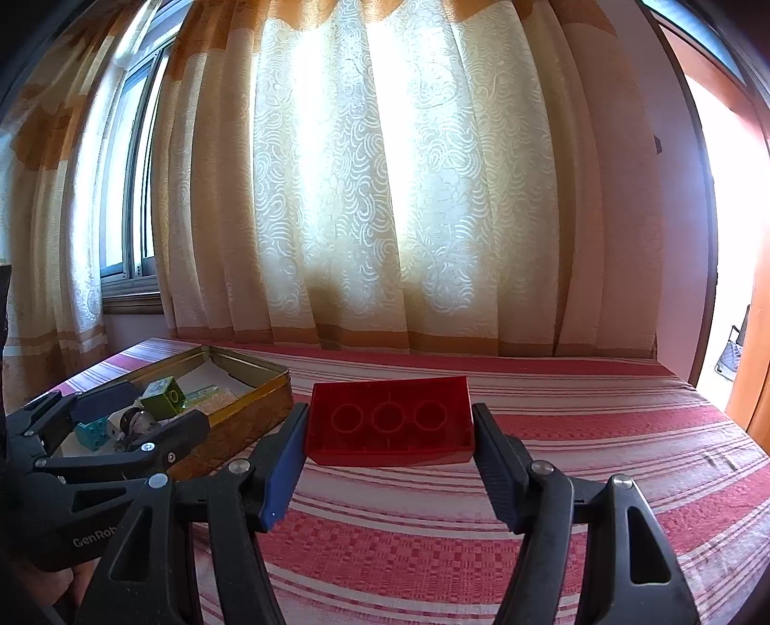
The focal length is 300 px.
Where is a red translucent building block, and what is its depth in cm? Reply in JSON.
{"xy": [389, 422], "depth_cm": 10.5}
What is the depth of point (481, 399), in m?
0.352
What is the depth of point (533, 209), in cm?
39.5
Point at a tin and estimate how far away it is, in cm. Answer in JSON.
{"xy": [260, 418], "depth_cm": 27.0}
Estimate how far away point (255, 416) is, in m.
0.263
